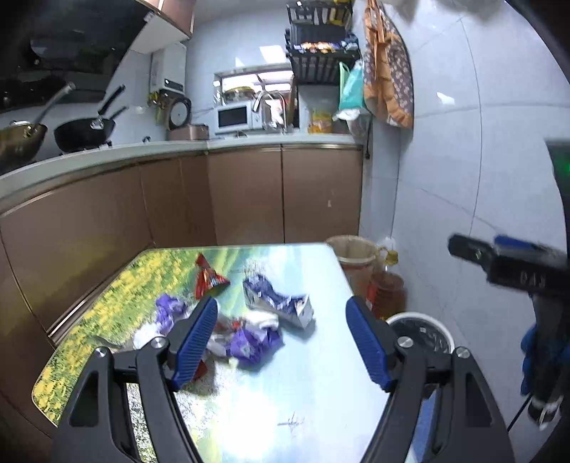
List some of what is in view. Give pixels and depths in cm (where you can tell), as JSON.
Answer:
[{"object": "brass-coloured wok", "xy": [18, 139]}, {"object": "black pan", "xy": [86, 132]}, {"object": "white microwave", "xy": [233, 118], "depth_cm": 155.6}, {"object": "kitchen counter", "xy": [178, 150], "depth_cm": 87.3}, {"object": "table", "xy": [285, 392], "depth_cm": 22.6}, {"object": "red wrapper", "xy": [208, 278], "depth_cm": 40.4}]

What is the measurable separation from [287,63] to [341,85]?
34.15 inches

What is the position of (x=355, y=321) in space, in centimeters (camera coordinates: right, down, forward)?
(3.6, 4.0, 9.7)

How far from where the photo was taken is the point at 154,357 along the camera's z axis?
2.46 inches

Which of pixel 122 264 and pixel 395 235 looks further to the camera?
pixel 395 235

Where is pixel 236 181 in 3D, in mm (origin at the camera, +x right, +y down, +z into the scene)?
(-272, -340, 1240)

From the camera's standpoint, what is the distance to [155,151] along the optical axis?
707 millimetres

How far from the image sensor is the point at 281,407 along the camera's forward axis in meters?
0.20

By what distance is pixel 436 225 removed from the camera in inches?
24.62

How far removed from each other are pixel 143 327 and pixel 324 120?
5.421ft

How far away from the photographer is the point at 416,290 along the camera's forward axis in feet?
2.47

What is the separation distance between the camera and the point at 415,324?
568mm

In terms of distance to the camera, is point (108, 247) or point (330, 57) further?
point (330, 57)

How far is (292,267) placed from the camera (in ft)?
1.66

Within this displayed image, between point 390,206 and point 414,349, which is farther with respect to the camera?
point 390,206

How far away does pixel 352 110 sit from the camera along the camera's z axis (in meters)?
0.83

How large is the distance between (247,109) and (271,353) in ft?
5.67

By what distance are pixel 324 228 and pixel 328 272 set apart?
2.776ft
